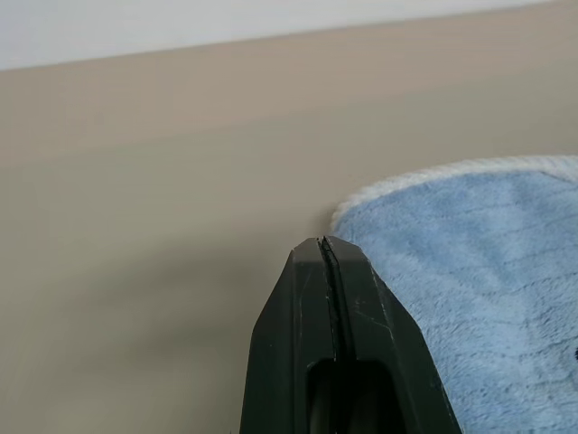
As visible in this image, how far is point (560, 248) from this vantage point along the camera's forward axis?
0.489 ft

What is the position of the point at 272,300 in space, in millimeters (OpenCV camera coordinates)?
(-3, 16, 71)

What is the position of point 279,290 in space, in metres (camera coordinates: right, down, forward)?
(-0.002, 0.015, 0.073)

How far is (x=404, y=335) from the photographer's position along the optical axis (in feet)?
0.21

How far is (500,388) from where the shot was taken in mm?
107

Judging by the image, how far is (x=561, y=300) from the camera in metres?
0.13

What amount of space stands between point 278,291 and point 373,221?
8.5 centimetres

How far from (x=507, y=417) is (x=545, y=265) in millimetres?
69

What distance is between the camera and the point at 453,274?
0.437ft

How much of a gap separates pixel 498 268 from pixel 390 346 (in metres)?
0.10

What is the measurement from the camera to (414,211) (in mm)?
154

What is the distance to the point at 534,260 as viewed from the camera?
0.474 ft

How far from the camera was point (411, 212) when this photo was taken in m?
0.15

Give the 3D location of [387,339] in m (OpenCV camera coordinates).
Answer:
(0.017, 0.021, 0.060)

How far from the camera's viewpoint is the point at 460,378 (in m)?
0.11

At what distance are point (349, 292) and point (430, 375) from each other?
19 mm

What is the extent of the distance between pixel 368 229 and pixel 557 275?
0.249 ft
